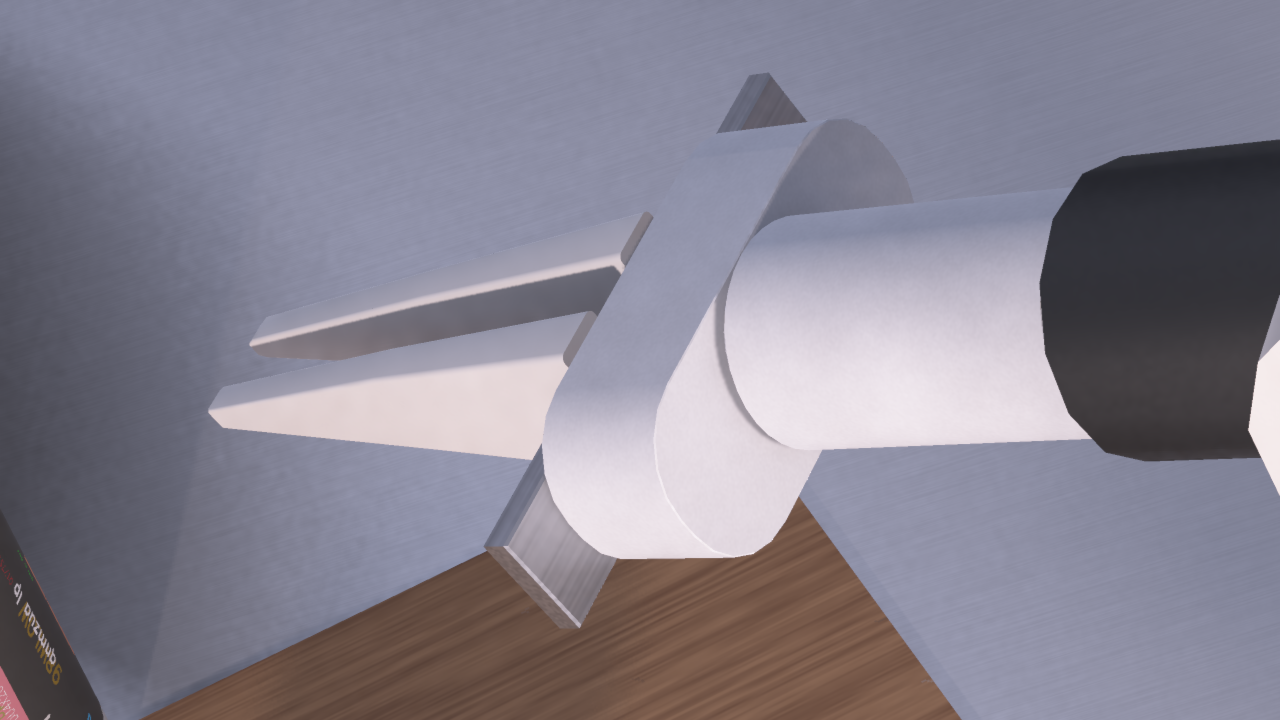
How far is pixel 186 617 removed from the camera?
39.67 inches

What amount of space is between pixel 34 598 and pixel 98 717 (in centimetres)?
4.8

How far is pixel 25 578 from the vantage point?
91.9 cm

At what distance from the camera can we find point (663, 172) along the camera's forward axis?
3.615ft

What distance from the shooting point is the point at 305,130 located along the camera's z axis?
1.16 metres

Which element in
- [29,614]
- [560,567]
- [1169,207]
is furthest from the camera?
[29,614]

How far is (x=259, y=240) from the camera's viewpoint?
3.698 feet

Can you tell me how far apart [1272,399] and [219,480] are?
564 mm

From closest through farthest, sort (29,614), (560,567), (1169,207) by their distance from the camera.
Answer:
(1169,207)
(560,567)
(29,614)

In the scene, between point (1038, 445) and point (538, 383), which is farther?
point (1038, 445)

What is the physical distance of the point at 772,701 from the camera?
0.93 m

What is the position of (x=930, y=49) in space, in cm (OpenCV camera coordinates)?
(8.9, -9.5, 111.4)

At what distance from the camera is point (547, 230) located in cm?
109.5

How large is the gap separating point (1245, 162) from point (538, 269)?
0.540ft

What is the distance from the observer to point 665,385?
2.032ft

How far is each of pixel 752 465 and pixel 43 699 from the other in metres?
0.34

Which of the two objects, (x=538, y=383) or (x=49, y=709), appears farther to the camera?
(x=49, y=709)

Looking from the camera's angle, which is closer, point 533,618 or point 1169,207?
point 1169,207

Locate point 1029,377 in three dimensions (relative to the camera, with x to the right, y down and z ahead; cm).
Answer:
(6.3, 0.3, 58.3)

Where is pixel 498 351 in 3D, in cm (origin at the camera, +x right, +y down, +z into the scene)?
(-2.6, -0.2, 66.7)

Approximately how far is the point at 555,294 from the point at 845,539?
300mm

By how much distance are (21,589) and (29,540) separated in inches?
5.34

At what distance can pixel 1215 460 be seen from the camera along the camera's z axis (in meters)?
0.95
